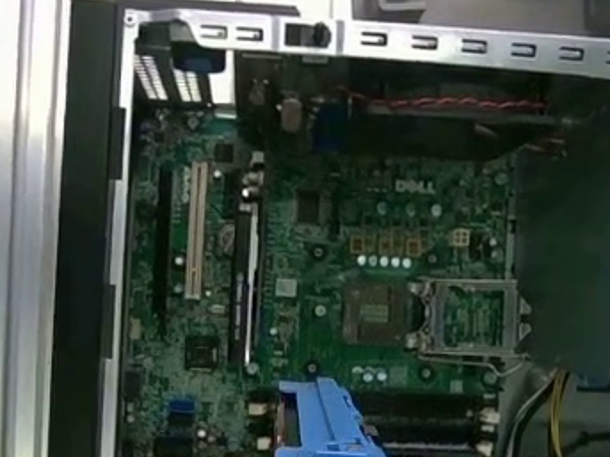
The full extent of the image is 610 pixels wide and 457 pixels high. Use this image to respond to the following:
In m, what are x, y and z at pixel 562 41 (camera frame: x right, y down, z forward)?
(0.114, -0.082, 0.320)

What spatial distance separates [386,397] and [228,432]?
0.344 ft

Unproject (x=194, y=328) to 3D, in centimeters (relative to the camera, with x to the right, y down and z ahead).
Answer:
(-7.1, 6.4, 45.0)

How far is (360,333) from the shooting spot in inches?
17.98

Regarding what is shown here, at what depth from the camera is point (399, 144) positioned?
15.03 inches

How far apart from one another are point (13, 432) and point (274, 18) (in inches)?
12.66

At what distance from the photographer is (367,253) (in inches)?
18.28

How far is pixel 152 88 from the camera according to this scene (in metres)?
0.423

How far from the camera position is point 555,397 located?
0.445m

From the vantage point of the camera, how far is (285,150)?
466mm

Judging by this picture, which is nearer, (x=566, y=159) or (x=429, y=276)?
(x=566, y=159)

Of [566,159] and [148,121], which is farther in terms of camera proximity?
[148,121]

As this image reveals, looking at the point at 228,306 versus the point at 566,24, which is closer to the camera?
the point at 228,306

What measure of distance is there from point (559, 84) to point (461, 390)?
0.703ft

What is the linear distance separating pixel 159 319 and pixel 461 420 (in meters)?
0.207

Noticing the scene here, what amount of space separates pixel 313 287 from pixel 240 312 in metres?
0.087

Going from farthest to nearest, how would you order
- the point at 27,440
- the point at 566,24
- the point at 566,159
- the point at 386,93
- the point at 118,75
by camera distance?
the point at 566,24 → the point at 27,440 → the point at 566,159 → the point at 386,93 → the point at 118,75

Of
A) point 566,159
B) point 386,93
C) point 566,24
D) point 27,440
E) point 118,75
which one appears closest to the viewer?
point 118,75

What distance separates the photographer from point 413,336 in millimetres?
459

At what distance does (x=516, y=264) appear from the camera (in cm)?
47.2

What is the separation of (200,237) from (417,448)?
0.634 feet

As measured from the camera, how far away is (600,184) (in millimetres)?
371

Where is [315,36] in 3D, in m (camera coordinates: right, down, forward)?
(0.004, -0.082, 0.310)
